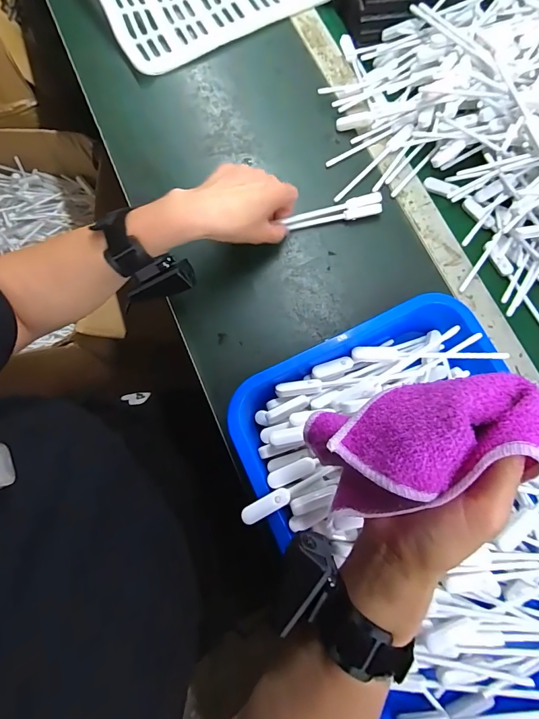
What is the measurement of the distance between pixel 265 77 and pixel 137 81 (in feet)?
0.549

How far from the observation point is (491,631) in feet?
1.111

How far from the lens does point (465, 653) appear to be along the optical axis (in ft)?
1.116

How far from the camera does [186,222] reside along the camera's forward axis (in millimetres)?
336

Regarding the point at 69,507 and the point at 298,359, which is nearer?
the point at 69,507

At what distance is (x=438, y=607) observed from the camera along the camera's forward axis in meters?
0.341

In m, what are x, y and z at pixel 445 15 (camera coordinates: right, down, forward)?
(0.208, -0.407, 0.420)

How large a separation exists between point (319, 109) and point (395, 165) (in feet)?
0.394

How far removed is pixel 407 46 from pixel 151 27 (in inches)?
13.12

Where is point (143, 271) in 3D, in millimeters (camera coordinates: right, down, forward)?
(-124, -90, 376)

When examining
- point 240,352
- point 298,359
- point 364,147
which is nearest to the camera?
point 298,359

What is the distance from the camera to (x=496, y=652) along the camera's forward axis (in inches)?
13.37

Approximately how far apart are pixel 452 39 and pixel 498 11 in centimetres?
7.0

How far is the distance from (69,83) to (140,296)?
0.911 m

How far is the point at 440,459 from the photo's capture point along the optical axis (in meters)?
0.217

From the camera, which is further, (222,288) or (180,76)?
(180,76)

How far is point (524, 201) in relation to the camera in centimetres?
41.8

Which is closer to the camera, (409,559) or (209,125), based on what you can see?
(409,559)

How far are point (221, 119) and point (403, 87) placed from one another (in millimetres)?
230

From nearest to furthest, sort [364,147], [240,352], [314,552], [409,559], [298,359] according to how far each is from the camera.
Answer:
[409,559], [314,552], [298,359], [240,352], [364,147]

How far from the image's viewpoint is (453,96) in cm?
41.3

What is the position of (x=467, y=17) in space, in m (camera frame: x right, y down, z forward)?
(0.234, -0.405, 0.421)

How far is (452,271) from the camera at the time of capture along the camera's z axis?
43.6 cm
